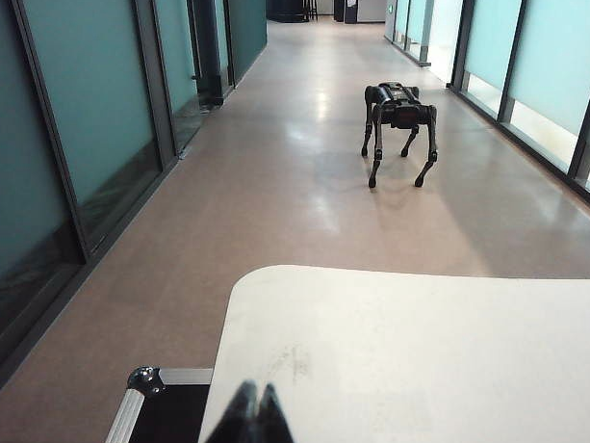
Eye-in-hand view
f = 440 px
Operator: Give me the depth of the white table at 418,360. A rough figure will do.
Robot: about 31 cm
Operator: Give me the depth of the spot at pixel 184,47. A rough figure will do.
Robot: about 346 cm
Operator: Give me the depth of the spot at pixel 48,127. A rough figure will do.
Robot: about 159 cm
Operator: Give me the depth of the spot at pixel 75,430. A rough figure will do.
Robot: about 112 cm
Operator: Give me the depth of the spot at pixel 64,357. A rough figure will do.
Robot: about 135 cm
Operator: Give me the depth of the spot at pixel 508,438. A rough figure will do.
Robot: about 26 cm
